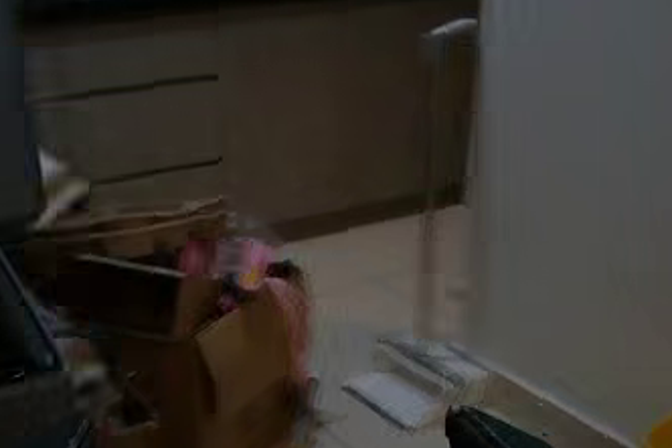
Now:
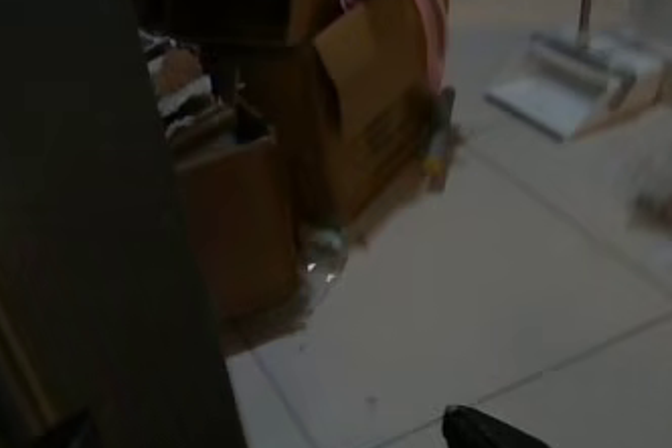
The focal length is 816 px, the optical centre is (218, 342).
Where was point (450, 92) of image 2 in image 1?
[313, 381]
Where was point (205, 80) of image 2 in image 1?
[102, 365]
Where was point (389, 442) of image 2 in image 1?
out of view
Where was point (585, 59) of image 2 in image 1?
[425, 364]
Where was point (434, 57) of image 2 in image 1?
[298, 354]
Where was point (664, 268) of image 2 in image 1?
out of view
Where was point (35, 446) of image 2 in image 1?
on the gripper
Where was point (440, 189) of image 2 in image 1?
out of view
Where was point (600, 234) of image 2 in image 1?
out of view
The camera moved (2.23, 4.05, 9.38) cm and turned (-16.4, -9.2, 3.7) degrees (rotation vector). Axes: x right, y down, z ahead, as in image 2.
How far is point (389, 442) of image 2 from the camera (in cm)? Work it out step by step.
Match in image 1: out of view, so can't triangulate
Estimated depth ≈ 93.3 cm
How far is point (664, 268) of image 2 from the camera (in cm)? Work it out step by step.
Match in image 1: out of view, so can't triangulate
Estimated depth ≈ 104.1 cm
